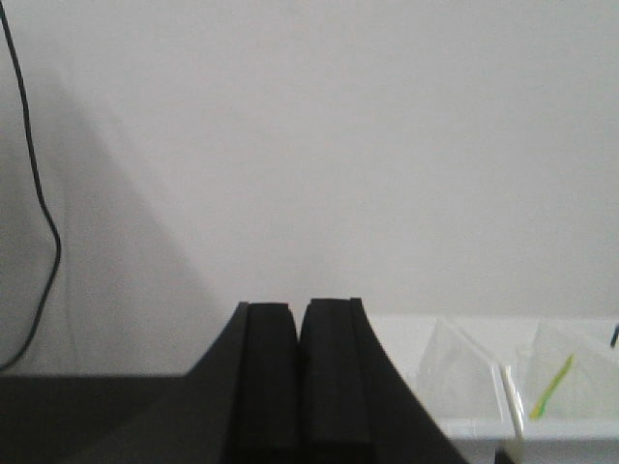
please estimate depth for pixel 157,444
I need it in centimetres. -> Around 6.5 cm
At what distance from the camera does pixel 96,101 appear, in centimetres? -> Around 75.2 cm
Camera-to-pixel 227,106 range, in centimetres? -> Around 76.2 cm
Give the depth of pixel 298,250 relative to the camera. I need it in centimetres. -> Around 78.5 cm
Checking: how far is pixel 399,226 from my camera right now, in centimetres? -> Around 78.9 cm
